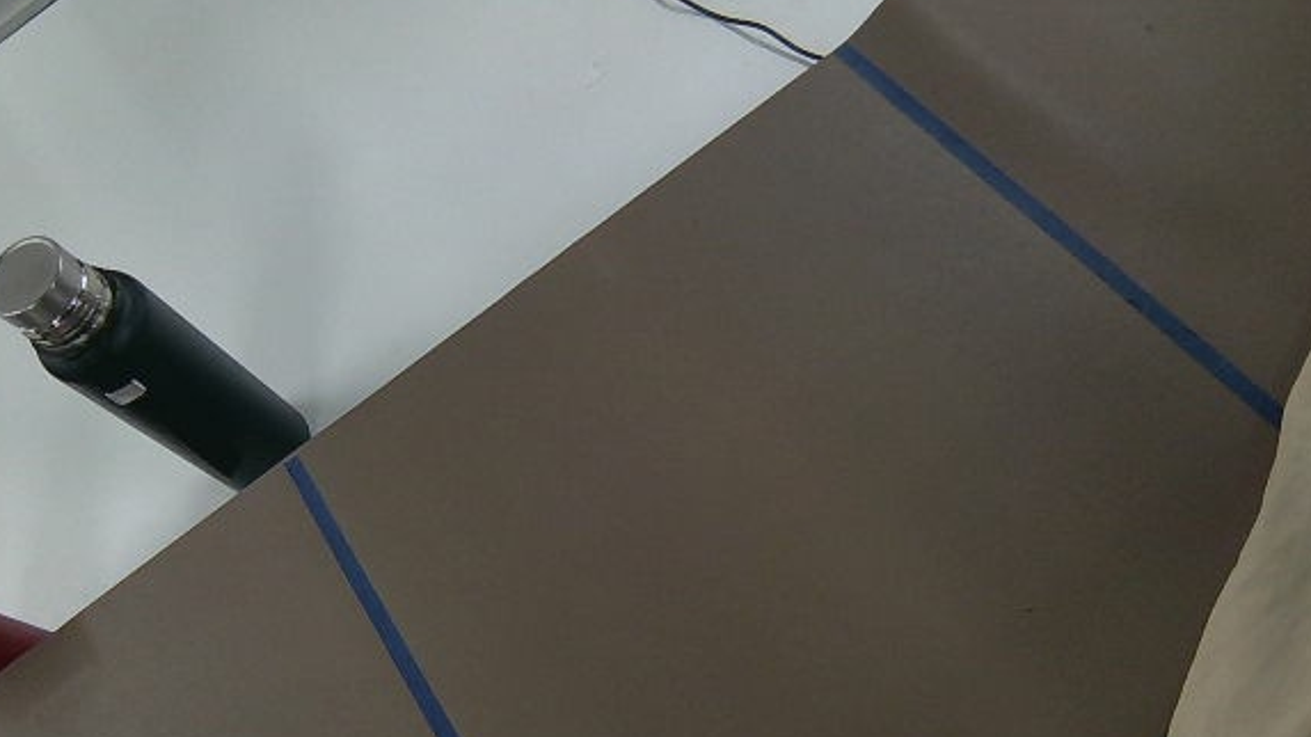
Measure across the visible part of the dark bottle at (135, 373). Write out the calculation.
Real span ~ 6.6 cm
Endpoints: (111, 411), (175, 314)
Apparent span = sqrt((175 - 111)**2 + (411 - 314)**2) = 116 px
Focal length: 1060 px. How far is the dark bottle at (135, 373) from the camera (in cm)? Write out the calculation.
Distance from the camera = focal length * real span / apparent span = 1060 * 6.6 / 116 = 60.3 cm
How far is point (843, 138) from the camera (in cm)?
59.9
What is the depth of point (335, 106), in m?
0.86
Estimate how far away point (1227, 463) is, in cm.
48.4
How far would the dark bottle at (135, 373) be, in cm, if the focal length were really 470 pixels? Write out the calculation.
Distance from the camera = focal length * real span / apparent span = 470 * 6.6 / 116 = 26.7 cm
